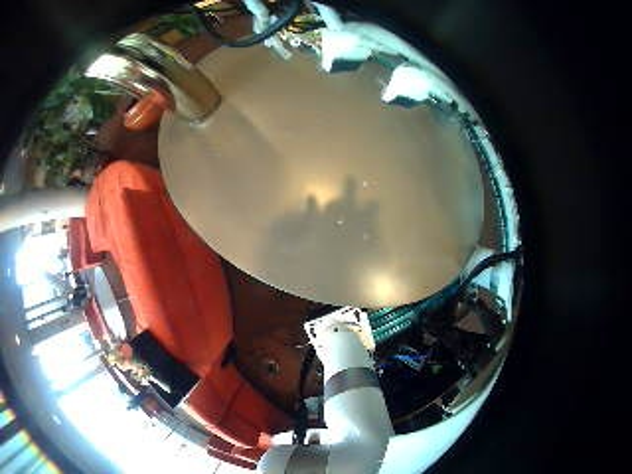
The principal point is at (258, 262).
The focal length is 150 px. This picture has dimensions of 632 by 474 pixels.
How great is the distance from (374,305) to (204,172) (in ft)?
1.258

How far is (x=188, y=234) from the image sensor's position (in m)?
0.827

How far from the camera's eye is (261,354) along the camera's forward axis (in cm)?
118.7

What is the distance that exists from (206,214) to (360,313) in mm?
366

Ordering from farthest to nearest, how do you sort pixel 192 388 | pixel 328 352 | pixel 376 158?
pixel 192 388 > pixel 328 352 > pixel 376 158

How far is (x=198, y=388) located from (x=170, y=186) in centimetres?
118.2

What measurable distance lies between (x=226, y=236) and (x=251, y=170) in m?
0.119

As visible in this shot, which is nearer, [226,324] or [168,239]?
[168,239]

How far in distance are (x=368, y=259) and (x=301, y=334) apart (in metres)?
1.032

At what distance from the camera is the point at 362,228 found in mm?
187

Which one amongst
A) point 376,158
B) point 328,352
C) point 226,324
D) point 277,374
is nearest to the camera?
point 376,158

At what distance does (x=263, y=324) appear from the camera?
1.119 m

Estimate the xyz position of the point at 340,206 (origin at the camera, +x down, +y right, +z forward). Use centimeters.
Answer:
(-8.3, 12.1, 19.1)

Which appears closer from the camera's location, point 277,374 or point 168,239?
point 168,239

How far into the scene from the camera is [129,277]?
0.591 meters

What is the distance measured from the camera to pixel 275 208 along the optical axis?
0.724ft

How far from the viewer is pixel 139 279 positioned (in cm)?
55.4

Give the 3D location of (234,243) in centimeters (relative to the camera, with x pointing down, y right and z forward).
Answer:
(-3.2, -4.1, 25.1)

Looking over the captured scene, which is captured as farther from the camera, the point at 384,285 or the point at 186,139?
the point at 186,139

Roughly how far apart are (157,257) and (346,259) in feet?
2.325

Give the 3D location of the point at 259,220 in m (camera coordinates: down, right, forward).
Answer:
(-0.068, 0.003, 0.231)

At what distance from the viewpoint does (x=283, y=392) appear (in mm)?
1219

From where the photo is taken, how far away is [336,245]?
204 mm
